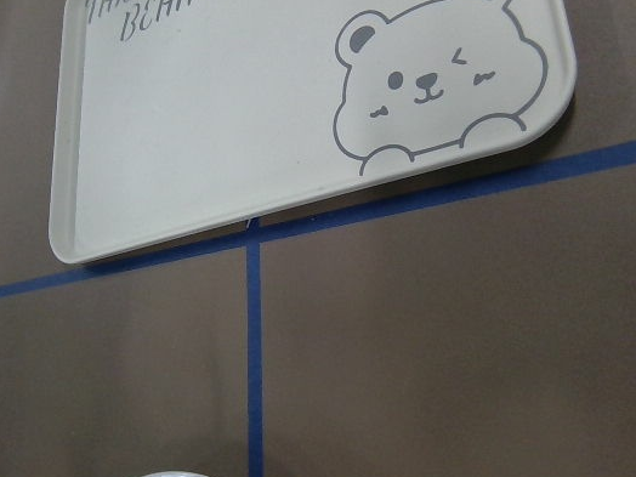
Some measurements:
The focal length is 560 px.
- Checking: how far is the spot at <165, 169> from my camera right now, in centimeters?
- That's 39.5 centimeters.
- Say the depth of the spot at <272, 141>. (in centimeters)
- 34.8 centimeters, roughly.
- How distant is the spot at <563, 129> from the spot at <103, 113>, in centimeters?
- Close to 34.4 centimeters.
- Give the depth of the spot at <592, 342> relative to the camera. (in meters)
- 0.237 meters from the camera.
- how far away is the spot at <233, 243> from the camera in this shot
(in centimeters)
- The depth is 35.1 centimeters.
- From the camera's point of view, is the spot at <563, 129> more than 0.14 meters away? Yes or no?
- yes
